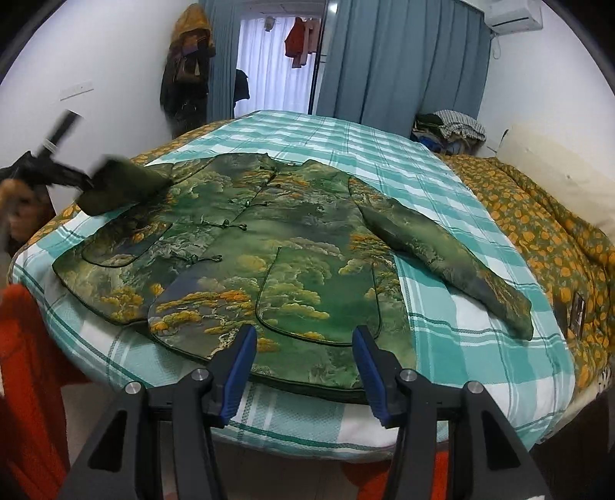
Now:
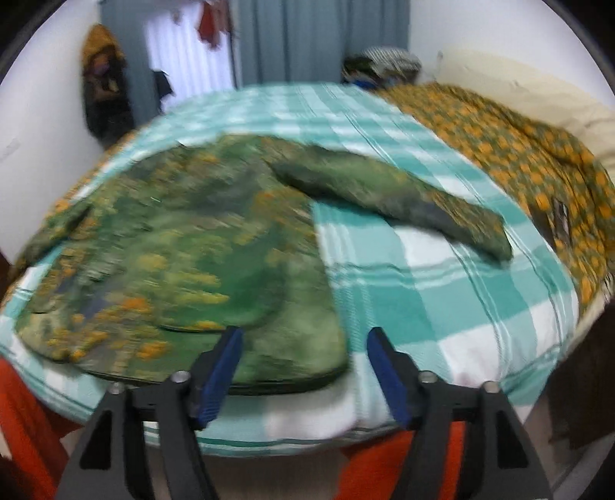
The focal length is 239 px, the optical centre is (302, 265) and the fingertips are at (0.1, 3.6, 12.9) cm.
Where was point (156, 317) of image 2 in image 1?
[258, 314]
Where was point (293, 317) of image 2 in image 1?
[385, 344]
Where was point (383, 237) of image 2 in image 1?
[444, 299]
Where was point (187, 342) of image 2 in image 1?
[292, 345]
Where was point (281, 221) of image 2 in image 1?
[373, 263]
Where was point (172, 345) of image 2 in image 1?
[276, 344]
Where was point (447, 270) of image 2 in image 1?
[484, 335]
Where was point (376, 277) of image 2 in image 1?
[436, 329]
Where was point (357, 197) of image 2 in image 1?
[430, 261]
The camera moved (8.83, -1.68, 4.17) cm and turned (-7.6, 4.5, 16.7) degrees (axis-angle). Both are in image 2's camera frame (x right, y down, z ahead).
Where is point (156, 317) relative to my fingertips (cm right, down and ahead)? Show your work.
Match in image 1: (258, 314)
Lens distortion: too large to triangulate
Depth ≈ 19.4 cm
Right of the camera ≈ -14.0 cm
Down from the camera ≈ 5.0 cm
From the fingertips = (right, down, depth) - fingertips = (-14.0, 5.0, 19.4) - (0.1, 3.6, 12.9) = (-14.1, 1.4, 6.5) cm
Would the fingertips close on that exact spot? no
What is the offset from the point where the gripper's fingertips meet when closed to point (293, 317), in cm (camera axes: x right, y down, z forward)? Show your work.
Match in image 1: (385, 344)
Lens distortion: too large to triangulate
Depth ≈ 19.7 cm
Right of the camera = (x - centre x) × depth / focal length = (293 - 302) × 19.7 / 239 = -0.7 cm
Down from the camera = (y - centre y) × depth / focal length = (317 - 265) × 19.7 / 239 = 4.3 cm
From the fingertips = (right, down, depth) - fingertips = (-0.7, 4.3, 19.7) - (0.1, 3.6, 12.9) = (-0.8, 0.7, 6.8) cm
Would the fingertips close on that exact spot? no
